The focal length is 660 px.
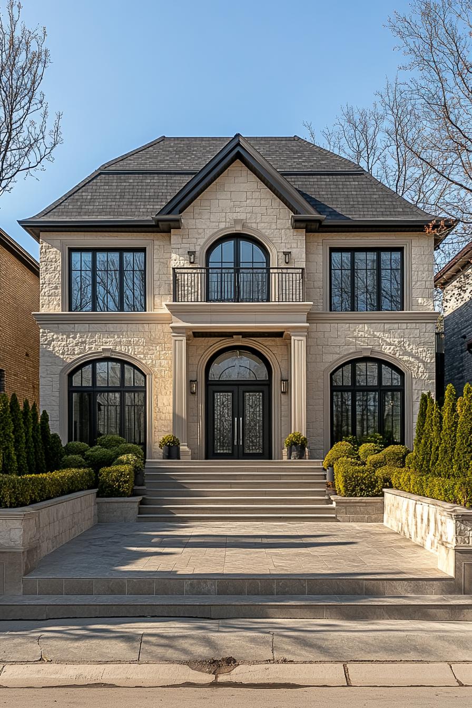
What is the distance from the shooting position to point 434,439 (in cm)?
1141

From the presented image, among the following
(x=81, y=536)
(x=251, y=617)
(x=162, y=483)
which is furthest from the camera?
(x=162, y=483)

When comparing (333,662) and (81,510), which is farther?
(81,510)

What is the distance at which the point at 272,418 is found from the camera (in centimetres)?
1870

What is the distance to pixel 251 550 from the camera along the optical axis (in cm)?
1012

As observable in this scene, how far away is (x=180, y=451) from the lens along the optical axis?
17.3 m

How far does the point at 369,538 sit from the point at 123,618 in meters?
5.19

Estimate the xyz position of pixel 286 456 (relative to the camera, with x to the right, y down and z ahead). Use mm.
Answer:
(1331, 2683, 17219)

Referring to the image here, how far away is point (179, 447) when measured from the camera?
1714cm

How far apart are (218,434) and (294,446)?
2.78 metres

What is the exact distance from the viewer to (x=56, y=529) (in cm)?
1033

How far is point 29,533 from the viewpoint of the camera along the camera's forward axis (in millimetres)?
8891

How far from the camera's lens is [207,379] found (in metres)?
19.0

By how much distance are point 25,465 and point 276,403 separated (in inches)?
367

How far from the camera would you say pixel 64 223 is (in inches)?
729

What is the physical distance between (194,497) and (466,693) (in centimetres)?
903

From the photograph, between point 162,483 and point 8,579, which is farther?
point 162,483

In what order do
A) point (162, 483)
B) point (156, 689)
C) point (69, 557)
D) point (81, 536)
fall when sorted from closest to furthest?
point (156, 689) → point (69, 557) → point (81, 536) → point (162, 483)

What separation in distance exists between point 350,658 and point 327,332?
1276 cm

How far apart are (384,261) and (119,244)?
7660mm

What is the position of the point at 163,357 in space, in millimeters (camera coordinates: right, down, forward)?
(-2048, 112, 18594)

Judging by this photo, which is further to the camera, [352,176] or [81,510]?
[352,176]

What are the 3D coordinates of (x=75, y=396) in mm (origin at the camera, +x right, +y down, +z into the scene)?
(-4566, 1207, 18719)
